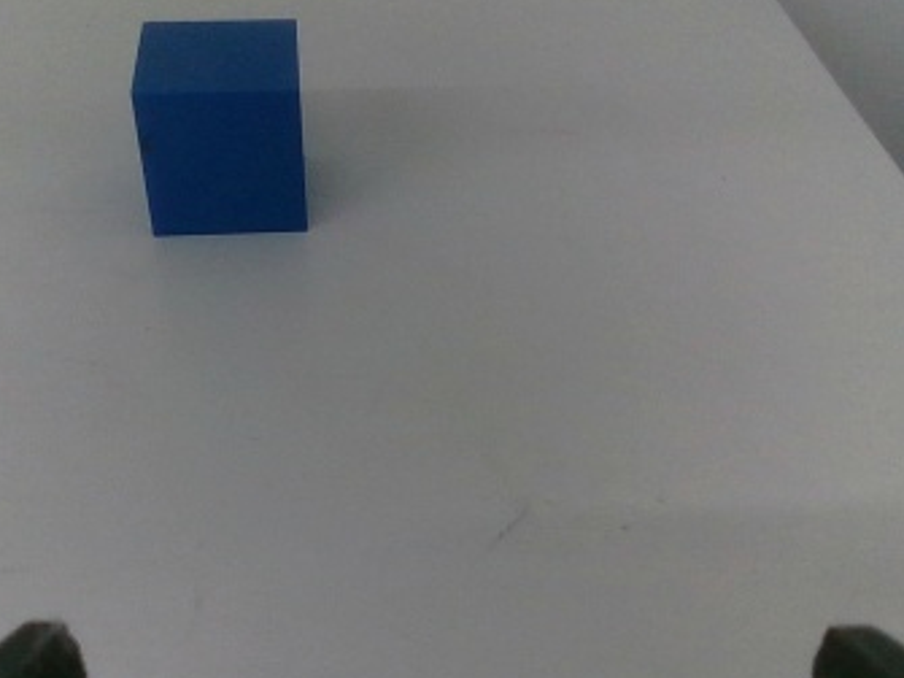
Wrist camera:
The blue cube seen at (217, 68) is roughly 0.05 meters across.
